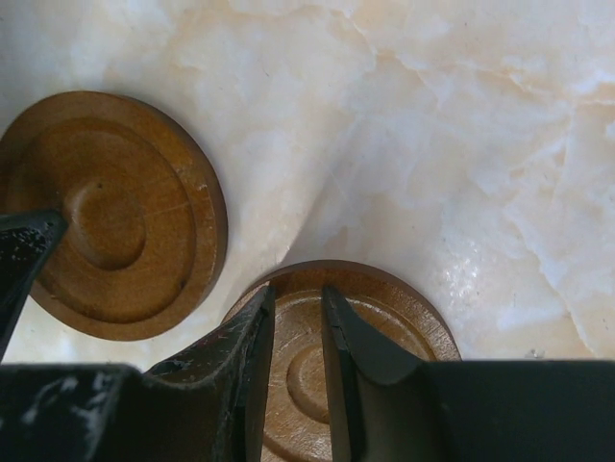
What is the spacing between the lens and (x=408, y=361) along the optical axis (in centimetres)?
7.2

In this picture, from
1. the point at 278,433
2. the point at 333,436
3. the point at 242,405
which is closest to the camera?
the point at 242,405

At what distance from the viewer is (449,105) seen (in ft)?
0.438

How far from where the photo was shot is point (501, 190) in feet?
0.452

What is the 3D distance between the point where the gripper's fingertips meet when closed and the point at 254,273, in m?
0.025

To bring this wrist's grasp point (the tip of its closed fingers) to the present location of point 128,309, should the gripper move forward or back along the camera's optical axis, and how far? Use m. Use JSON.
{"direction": "forward", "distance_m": 0.021}

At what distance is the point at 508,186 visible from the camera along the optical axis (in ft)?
0.449

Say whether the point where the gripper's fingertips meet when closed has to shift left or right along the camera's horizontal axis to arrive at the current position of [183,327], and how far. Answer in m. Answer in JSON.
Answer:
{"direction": "left", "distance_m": 0.055}

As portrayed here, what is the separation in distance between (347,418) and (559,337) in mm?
114

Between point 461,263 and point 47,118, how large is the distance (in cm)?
17.7

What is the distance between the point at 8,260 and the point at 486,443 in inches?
6.52

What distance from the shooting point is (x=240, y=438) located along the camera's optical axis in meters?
0.077

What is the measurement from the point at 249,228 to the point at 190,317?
5.4 centimetres

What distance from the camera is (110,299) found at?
171 millimetres

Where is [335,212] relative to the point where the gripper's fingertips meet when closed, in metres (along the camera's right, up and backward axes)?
(0.015, 0.029, -0.002)

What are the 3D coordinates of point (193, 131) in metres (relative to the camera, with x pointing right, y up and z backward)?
(-0.046, 0.042, -0.152)

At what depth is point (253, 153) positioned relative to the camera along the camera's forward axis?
150 millimetres

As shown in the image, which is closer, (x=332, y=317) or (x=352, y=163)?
(x=332, y=317)

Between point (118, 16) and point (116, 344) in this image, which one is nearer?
point (118, 16)

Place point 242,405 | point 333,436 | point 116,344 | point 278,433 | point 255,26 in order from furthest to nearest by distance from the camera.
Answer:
point 116,344 > point 278,433 > point 255,26 > point 333,436 > point 242,405

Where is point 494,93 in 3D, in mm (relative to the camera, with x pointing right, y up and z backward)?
(65, 49, -130)

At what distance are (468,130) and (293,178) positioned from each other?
6.7cm

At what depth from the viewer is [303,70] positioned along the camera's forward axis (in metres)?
0.139

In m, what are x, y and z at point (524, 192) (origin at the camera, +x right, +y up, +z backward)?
(0.079, 0.015, -0.137)

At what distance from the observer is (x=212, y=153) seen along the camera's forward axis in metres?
0.153
